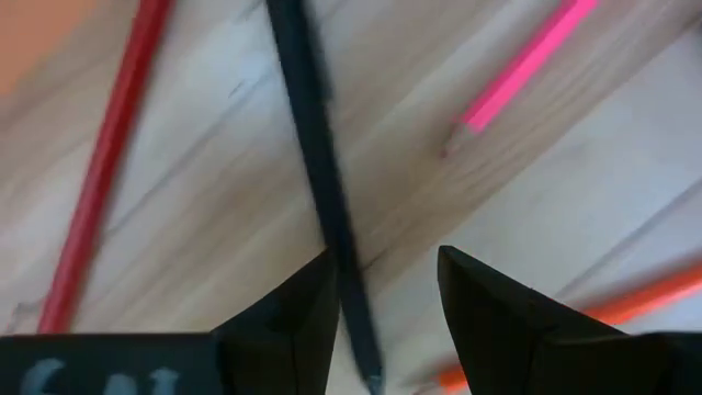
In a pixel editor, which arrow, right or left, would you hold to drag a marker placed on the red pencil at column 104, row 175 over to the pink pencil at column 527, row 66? Right
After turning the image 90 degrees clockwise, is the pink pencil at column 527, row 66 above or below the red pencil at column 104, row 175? Below
